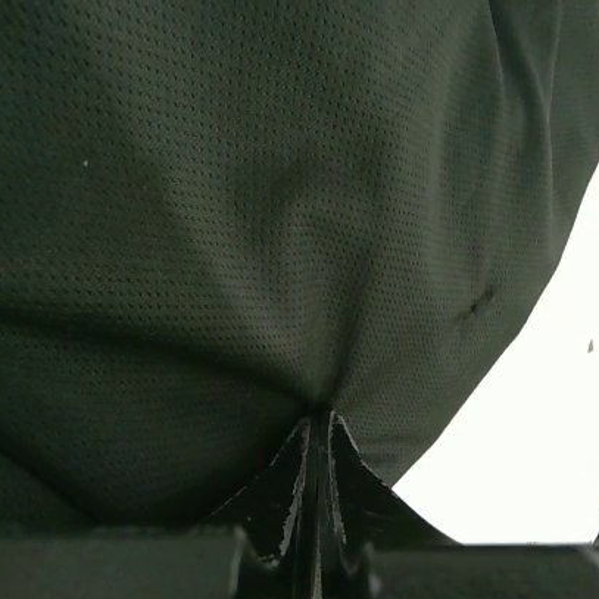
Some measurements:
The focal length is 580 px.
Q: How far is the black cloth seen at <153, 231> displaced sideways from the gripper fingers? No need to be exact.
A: Best guess: 1 inch left.
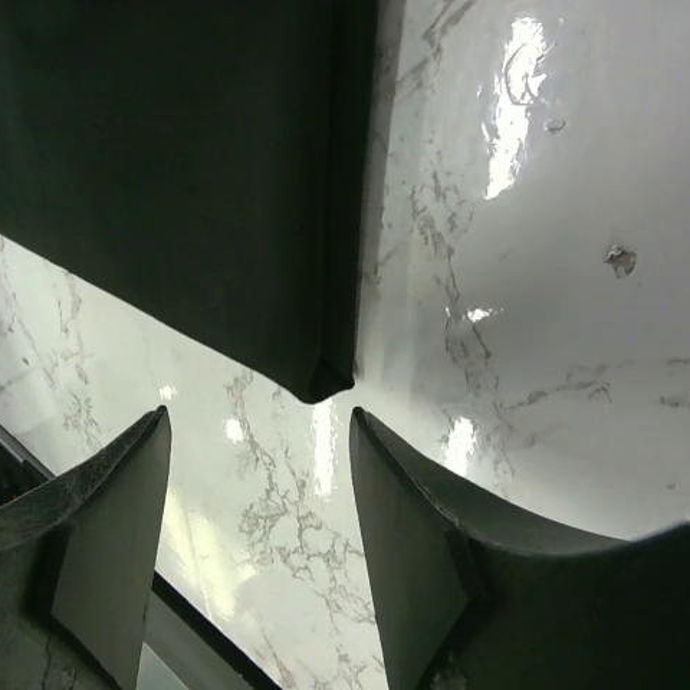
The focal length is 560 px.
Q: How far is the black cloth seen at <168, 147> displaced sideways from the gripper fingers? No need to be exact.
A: Best guess: 1 inch left.
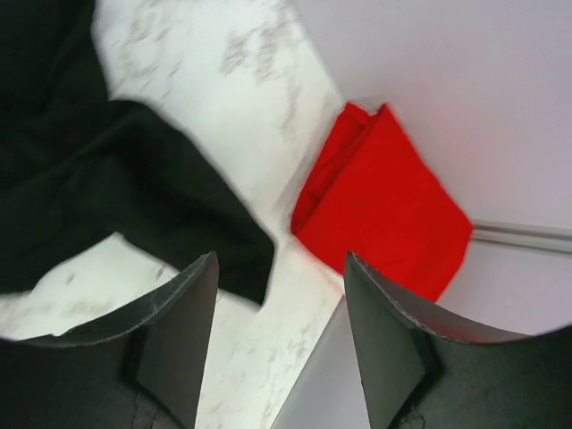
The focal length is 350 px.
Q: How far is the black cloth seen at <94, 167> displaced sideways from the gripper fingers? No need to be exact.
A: Best guess: 6 inches left.
